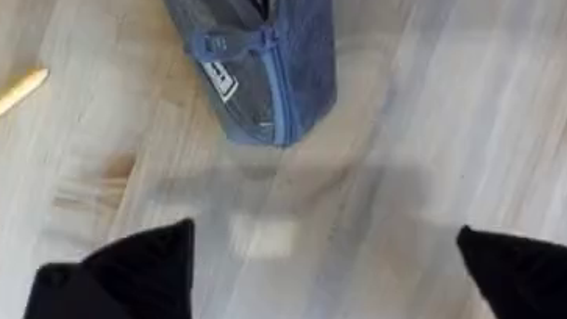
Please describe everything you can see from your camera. I'm looking down at a light wood-grain surface with a blue-grey zipped fabric pouch near the top. The tip of something thin and yellowish pokes in at the left edge. Two black gripper fingers show at the bottom corners.
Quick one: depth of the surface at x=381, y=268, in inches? around 14.8 in
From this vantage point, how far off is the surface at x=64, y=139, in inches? around 15.0 in
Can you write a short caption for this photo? A zipped fabric pouch rests on a wooden surface, seen from just above a gripper.
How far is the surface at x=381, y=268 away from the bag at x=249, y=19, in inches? around 7.0 in
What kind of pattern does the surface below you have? It has streaky, wood-like grain in light tan and greyish tones.
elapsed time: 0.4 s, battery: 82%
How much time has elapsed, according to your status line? The elapsed time is 0.4 s.
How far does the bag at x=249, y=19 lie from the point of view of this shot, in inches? around 12.0 in
